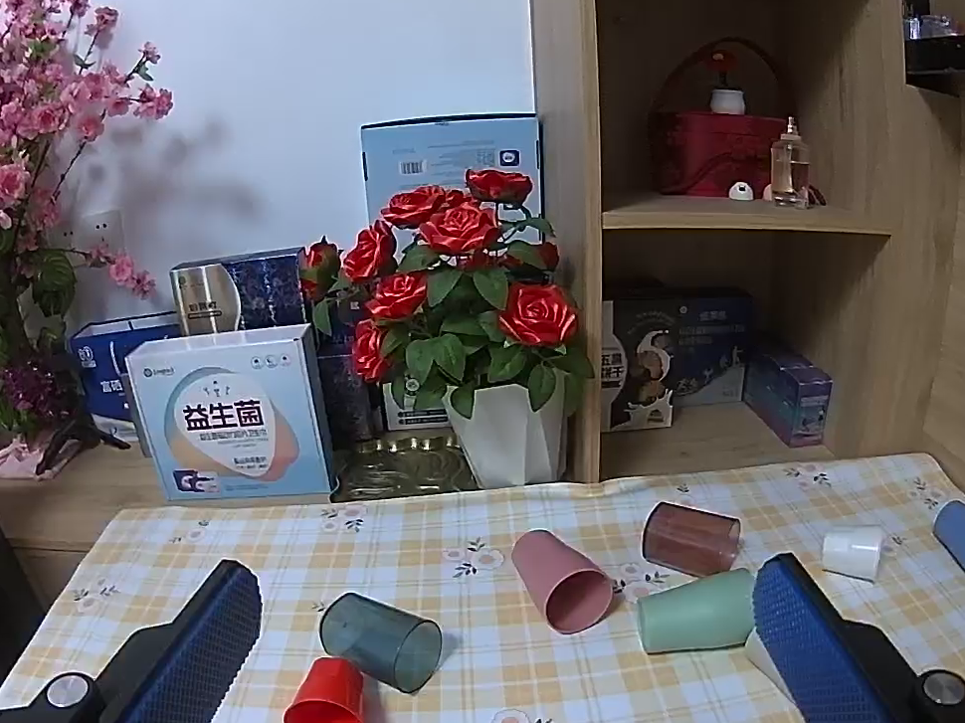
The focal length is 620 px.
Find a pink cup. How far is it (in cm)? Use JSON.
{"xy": [576, 606], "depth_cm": 58.9}
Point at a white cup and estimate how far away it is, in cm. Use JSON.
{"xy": [853, 552], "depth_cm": 56.8}
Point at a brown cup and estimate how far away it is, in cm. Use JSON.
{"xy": [697, 543], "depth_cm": 60.1}
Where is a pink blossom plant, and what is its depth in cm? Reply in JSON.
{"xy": [23, 86], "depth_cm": 64.6}
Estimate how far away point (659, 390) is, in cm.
98.0
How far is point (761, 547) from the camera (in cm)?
66.2
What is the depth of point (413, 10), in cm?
87.2
